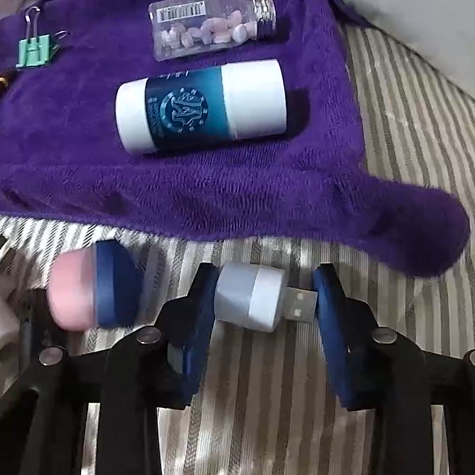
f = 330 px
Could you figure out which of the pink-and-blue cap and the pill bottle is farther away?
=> The pill bottle.
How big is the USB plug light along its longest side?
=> 34 mm.
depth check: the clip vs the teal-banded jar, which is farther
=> The clip.
